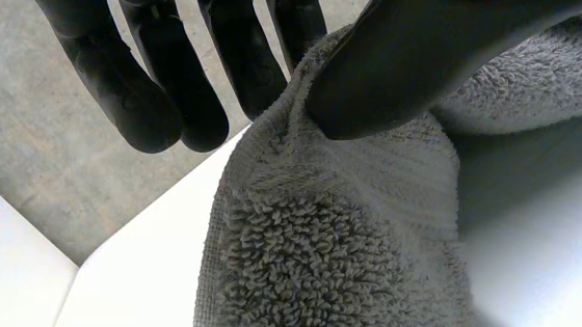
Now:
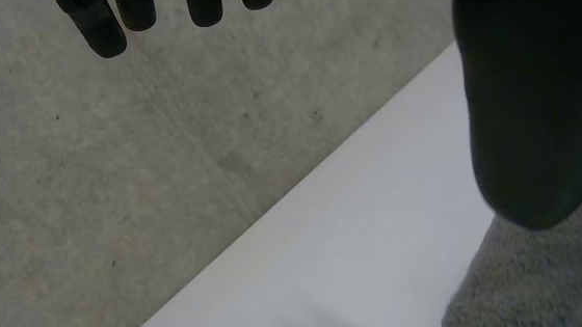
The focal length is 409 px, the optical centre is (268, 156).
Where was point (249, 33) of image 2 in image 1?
out of view
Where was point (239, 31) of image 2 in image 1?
out of view
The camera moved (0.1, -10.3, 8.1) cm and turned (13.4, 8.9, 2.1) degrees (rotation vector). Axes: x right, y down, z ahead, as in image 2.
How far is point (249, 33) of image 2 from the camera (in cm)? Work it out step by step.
Same point in image 1: out of view, so can't triangulate
Estimated depth ~ 70.0 cm
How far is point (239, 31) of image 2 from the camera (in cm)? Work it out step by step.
Same point in image 1: out of view, so can't triangulate
Estimated depth ~ 69.3 cm
